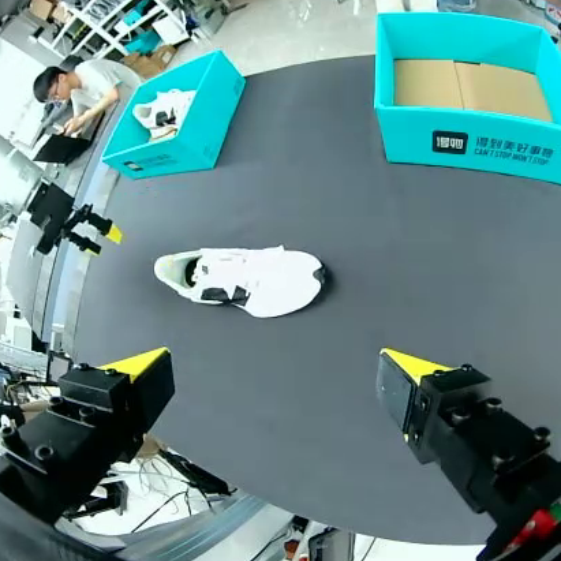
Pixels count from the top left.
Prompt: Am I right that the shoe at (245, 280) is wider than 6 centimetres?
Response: Yes

